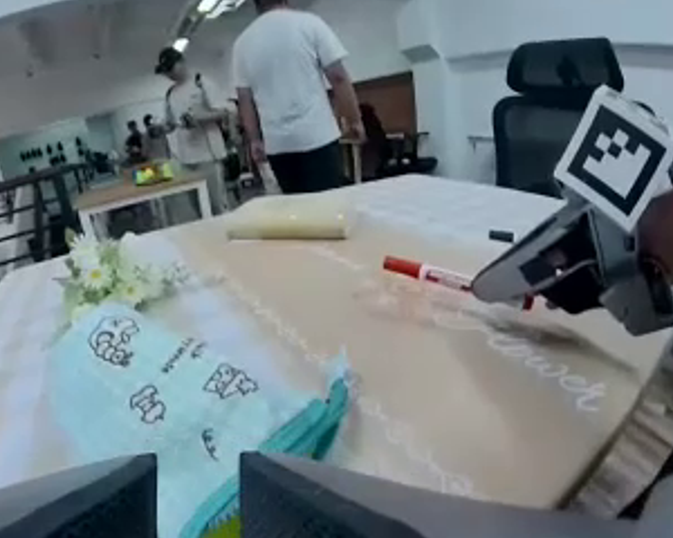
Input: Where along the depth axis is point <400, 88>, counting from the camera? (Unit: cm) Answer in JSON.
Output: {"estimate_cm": 398.8}
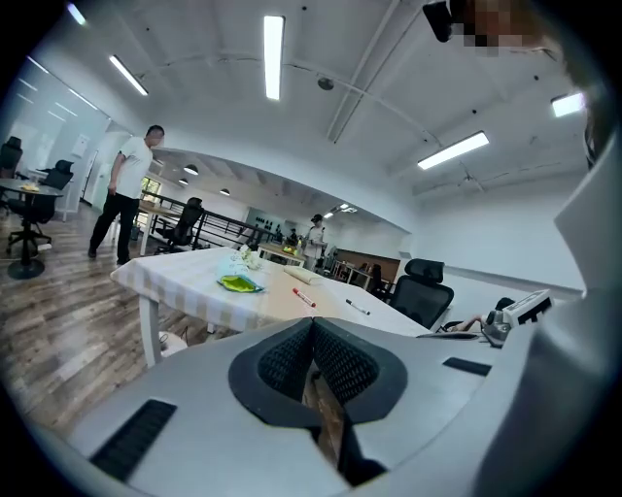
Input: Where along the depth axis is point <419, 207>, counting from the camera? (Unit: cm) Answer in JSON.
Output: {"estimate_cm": 368.0}
